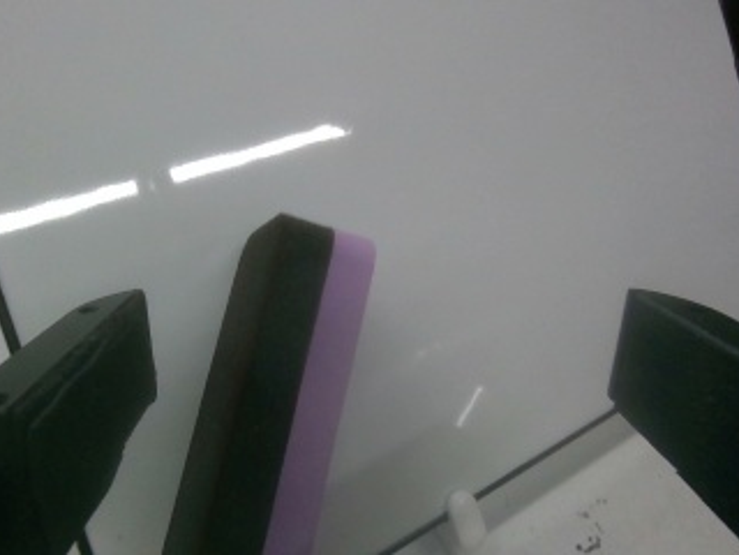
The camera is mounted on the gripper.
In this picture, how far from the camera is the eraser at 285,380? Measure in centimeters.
11.8 cm.
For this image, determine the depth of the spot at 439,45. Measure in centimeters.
21.2 cm.
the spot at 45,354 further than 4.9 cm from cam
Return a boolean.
True
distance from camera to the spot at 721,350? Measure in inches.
3.0 in.
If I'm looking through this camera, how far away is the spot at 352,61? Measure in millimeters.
192 mm.
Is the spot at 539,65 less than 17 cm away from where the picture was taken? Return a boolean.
False
